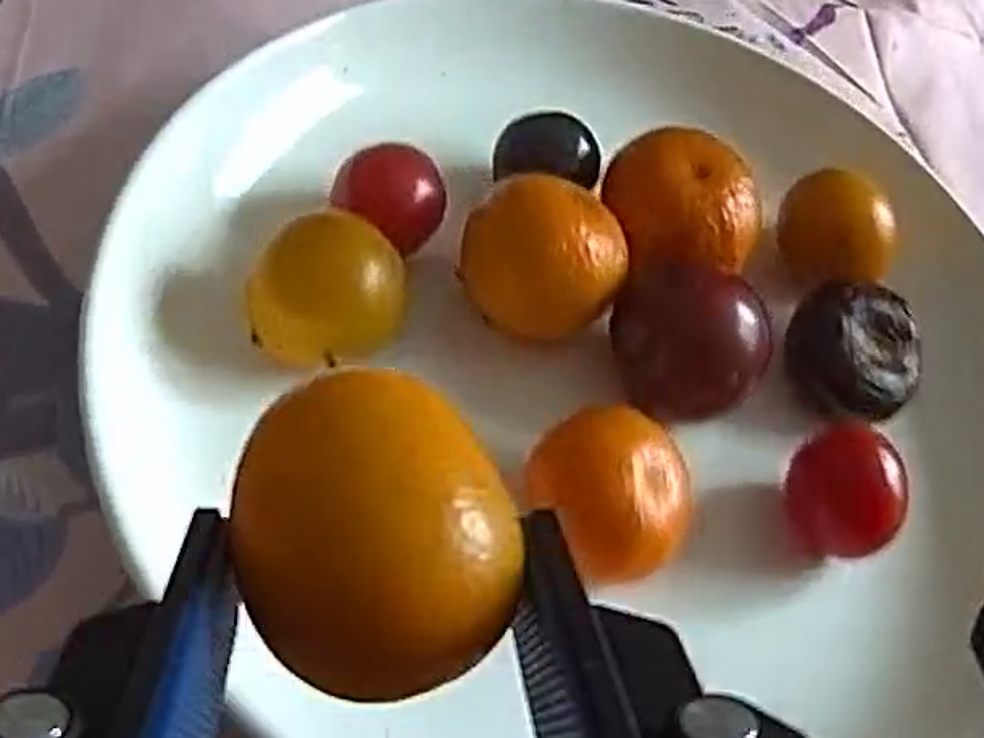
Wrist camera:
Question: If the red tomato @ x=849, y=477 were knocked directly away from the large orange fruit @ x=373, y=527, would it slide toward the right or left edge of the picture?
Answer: Right.

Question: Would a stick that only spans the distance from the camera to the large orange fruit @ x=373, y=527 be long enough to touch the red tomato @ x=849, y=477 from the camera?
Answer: No.

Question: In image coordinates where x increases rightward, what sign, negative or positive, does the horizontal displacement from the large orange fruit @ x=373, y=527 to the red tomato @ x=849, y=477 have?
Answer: Positive.

